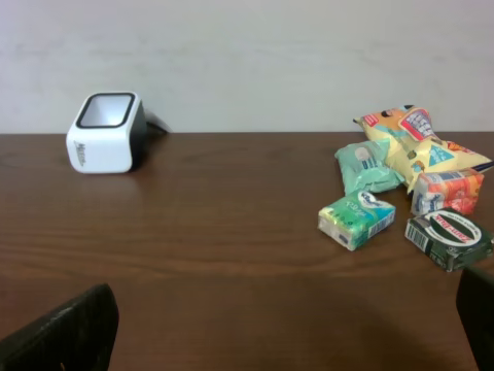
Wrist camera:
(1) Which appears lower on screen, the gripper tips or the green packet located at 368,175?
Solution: the gripper tips
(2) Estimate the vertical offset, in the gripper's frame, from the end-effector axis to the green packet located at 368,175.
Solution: down: 9.4 cm
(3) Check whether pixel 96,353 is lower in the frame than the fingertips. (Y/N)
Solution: Y
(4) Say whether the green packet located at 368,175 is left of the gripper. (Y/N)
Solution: N
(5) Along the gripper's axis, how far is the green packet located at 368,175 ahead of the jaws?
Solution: 31.5 cm
